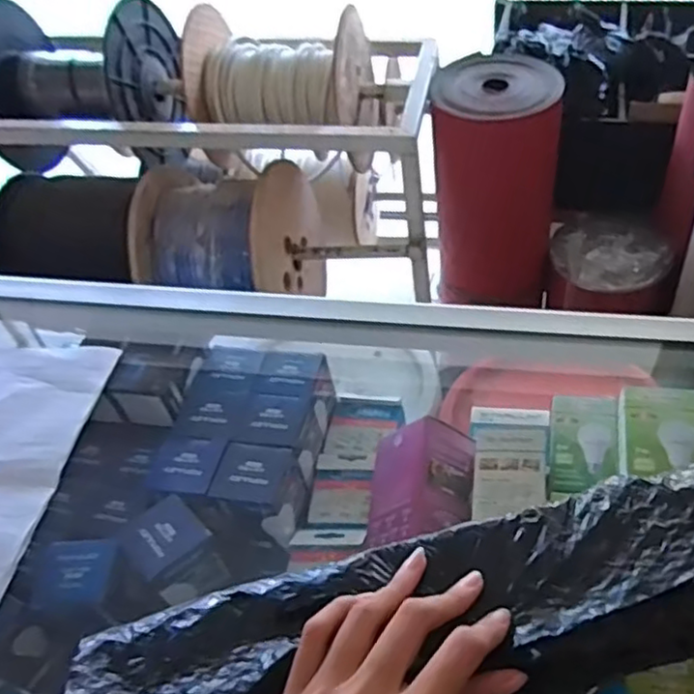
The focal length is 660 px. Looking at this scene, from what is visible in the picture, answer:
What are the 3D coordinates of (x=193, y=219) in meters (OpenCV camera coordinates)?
(-0.263, -0.217, 1.328)

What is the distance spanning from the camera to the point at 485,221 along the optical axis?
1393 millimetres

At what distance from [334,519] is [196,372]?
175mm

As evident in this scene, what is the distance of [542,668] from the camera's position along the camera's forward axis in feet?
0.855

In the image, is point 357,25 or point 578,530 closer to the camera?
point 578,530

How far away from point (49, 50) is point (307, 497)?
1.346 meters

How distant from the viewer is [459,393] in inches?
35.47

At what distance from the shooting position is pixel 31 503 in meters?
0.449

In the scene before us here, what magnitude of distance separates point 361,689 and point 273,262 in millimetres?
1068

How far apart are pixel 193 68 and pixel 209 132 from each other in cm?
10.9

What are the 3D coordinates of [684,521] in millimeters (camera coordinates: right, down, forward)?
(158, 81, 280)

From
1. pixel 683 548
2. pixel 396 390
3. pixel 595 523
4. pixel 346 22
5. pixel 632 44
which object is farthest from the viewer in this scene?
pixel 632 44

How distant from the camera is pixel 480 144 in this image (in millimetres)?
1308

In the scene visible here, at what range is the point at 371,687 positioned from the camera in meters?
0.236

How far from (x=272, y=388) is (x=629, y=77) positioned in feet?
4.451

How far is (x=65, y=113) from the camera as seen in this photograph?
151.8cm

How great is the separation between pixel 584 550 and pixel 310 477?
0.313 metres

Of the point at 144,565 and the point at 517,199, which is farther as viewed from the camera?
the point at 517,199

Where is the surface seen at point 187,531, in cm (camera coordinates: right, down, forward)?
(-11.0, 13.6, 48.6)

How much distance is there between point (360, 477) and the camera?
566mm

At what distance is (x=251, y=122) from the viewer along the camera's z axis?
52.46 inches

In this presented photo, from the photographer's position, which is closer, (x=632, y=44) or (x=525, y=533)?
(x=525, y=533)

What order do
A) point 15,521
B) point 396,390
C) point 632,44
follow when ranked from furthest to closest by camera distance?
point 632,44, point 396,390, point 15,521
